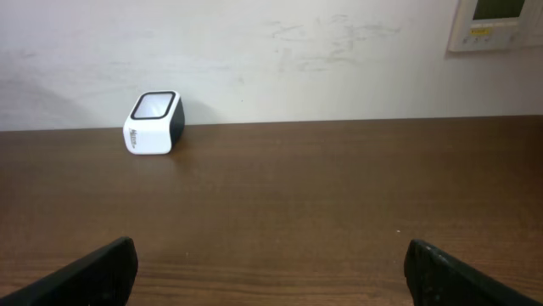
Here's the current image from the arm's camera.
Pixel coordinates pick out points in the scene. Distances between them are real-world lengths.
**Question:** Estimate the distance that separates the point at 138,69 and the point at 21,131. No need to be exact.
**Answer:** They're about 36 centimeters apart.

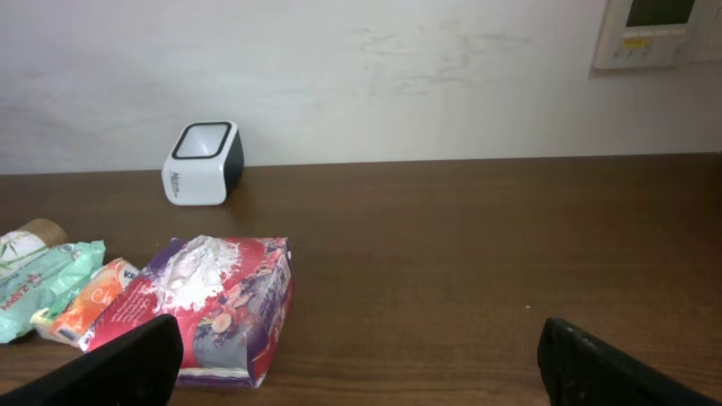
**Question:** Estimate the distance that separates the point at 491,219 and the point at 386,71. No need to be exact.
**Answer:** They're about 27 centimeters apart.

